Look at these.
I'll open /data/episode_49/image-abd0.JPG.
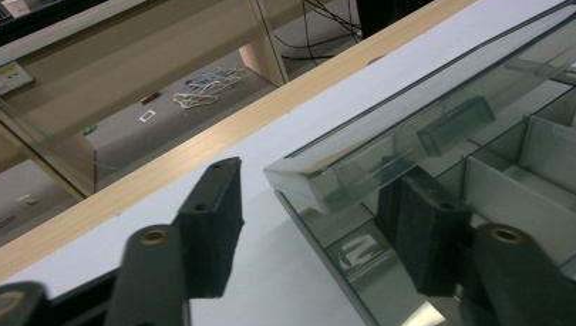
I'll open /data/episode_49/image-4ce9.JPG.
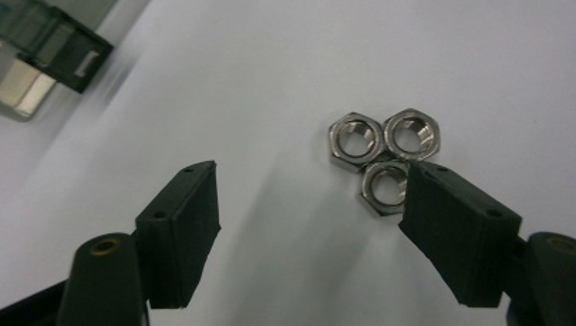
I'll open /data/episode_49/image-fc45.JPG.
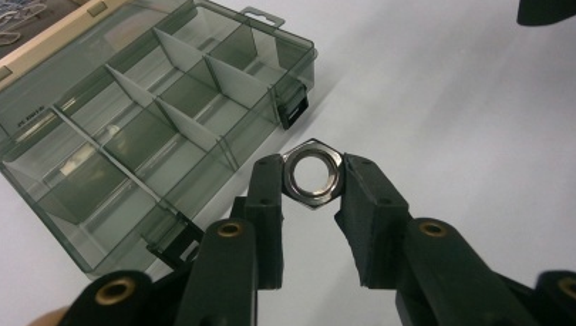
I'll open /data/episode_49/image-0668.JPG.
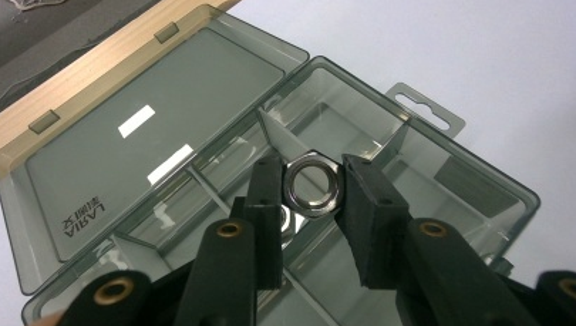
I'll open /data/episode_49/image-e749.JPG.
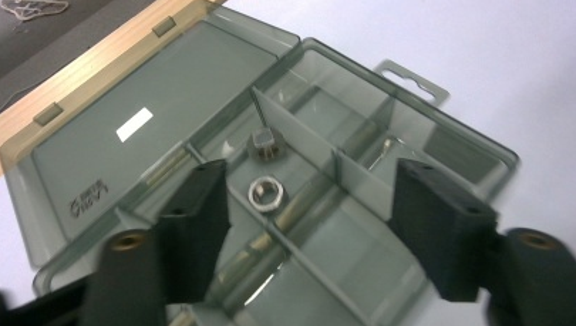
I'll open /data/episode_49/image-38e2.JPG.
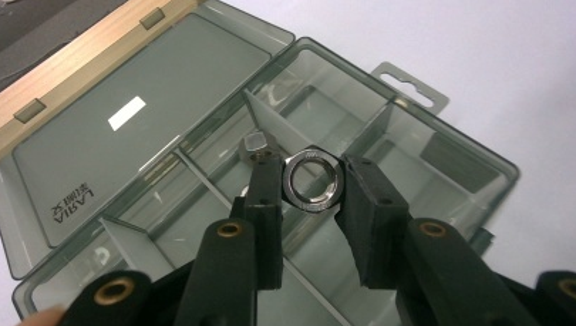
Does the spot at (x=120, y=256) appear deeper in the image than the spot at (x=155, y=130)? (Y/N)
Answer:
N
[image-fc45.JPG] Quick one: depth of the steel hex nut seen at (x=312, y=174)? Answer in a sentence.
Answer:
The steel hex nut seen at (x=312, y=174) has a depth from the camera of 21.3 centimeters.
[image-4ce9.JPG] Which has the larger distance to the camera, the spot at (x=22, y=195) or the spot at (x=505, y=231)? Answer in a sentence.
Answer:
Ranking the spot at (x=22, y=195) and the spot at (x=505, y=231) by depth, the farther comes out as the spot at (x=22, y=195).
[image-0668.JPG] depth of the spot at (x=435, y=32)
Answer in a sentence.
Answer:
Measured from the camera, the spot at (x=435, y=32) is 22.7 centimeters away.
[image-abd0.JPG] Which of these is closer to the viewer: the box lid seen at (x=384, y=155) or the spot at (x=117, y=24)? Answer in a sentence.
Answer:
Between the box lid seen at (x=384, y=155) and the spot at (x=117, y=24), the one more in the foreground is the box lid seen at (x=384, y=155).
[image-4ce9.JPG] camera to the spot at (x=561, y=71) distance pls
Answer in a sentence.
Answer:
The spot at (x=561, y=71) appears at a camera distance of 13.4 centimeters.
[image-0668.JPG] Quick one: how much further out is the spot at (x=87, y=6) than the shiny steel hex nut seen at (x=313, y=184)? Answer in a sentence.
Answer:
The distance from the camera to the spot at (x=87, y=6) minus the distance to the shiny steel hex nut seen at (x=313, y=184) comes out to 126.6 centimeters.
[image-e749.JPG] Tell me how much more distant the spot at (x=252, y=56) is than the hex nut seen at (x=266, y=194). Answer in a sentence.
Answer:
The difference in camera distance, the spot at (x=252, y=56) minus the hex nut seen at (x=266, y=194), is 4.7 centimeters.
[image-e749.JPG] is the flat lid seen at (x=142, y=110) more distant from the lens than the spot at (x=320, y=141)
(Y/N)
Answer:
Y
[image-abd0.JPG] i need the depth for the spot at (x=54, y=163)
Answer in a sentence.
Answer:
The spot at (x=54, y=163) lies at roughly 139.2 centimeters from the camera.
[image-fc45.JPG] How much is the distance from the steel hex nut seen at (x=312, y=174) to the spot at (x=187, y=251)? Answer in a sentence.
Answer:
The direct distance between the steel hex nut seen at (x=312, y=174) and the spot at (x=187, y=251) works out to 9.3 centimeters.
